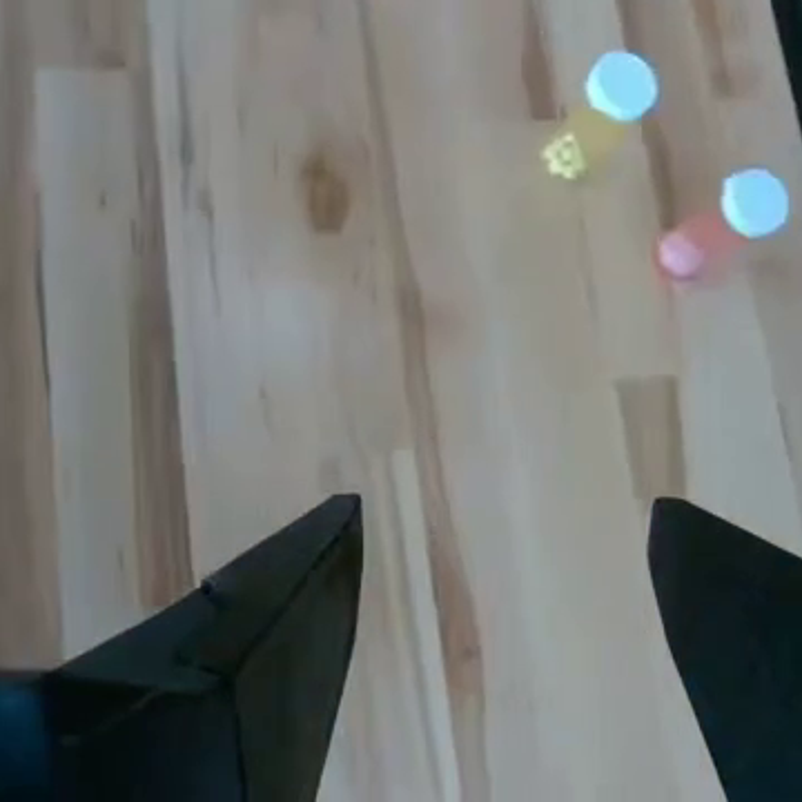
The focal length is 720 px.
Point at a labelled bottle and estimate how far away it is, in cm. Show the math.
Pixel: (620, 87)
Opposite edges: (579, 105), (627, 134)
Size in pixels = sqrt((627 - 579)^2 + (134 - 105)^2) = 56 px
True size: about 2.3 cm
Depth = focal length * true size / size in pixels = 720 * 2.3 / 56 = 29.6 cm
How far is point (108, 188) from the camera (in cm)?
28.2
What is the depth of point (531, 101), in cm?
33.8
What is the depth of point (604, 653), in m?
0.302
